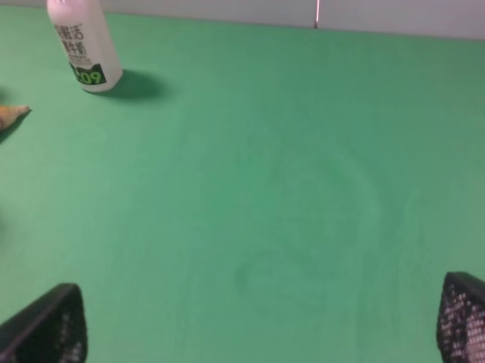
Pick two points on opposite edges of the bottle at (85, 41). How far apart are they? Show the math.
Physical span ~ 5.5 cm
Edge pixels: (64, 49), (109, 34)
Apparent span = sqrt((109 - 64)**2 + (49 - 34)**2) = 47 px
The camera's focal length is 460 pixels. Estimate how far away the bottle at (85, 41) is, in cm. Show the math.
Distance from the camera = focal length * physical span / apparent span = 460 * 5.5 / 47 = 53.8 cm
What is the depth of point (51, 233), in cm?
44.8
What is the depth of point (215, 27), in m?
0.679
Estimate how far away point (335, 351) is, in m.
0.358
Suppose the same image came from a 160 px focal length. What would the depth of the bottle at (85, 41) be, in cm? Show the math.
Distance from the camera = focal length * physical span / apparent span = 160 * 5.5 / 47 = 18.7 cm
